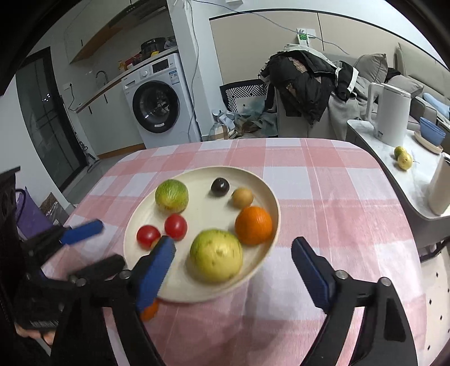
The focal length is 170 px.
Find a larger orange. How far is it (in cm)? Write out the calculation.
Pixel: (253, 221)
Edge pixels: (234, 225), (272, 225)
Size in pixels = 272 - 234 = 38 px
Physical size ~ 3.6 cm
Depth = focal length * physical size / size in pixels = 170 * 3.6 / 38 = 16.1 cm
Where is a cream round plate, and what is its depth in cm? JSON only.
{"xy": [207, 211], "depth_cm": 22.7}
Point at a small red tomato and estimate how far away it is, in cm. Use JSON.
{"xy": [175, 225], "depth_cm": 18.8}
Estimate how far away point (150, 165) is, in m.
0.39
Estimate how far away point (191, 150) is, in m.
0.39
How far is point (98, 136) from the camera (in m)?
1.77
